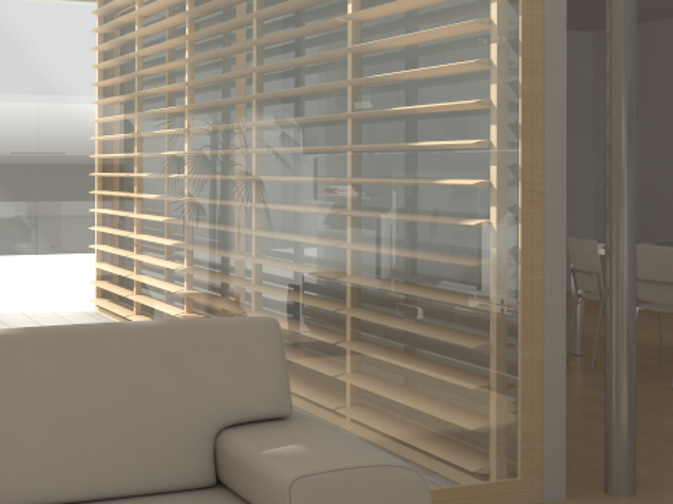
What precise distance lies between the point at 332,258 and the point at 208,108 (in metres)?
0.68

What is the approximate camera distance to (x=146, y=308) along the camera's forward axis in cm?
422

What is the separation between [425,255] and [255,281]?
2.12ft

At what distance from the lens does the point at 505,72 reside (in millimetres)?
4689

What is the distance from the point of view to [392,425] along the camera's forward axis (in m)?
4.60

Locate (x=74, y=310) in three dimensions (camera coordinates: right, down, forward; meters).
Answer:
(-0.83, 0.18, 4.13)

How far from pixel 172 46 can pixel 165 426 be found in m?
1.42

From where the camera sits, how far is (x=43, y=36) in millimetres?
4040

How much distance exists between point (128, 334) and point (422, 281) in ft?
4.89

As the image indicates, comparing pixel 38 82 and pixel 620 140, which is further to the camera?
pixel 620 140

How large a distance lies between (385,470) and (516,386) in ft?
6.12

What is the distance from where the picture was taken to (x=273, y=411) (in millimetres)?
3451

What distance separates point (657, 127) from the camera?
12146 millimetres

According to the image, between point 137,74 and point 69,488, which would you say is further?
point 137,74

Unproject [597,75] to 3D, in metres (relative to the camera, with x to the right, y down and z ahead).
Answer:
(2.71, -1.83, 13.06)

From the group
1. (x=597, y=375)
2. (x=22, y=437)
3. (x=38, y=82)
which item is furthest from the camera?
(x=597, y=375)

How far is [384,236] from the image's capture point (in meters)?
4.54

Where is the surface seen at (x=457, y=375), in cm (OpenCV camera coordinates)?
(44, 45, 469)

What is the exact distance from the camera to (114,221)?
4.17 metres

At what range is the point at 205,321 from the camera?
3488mm

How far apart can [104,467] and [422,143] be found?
184 cm

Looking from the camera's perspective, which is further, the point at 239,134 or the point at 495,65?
the point at 495,65

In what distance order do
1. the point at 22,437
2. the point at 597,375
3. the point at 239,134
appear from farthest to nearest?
1. the point at 597,375
2. the point at 239,134
3. the point at 22,437
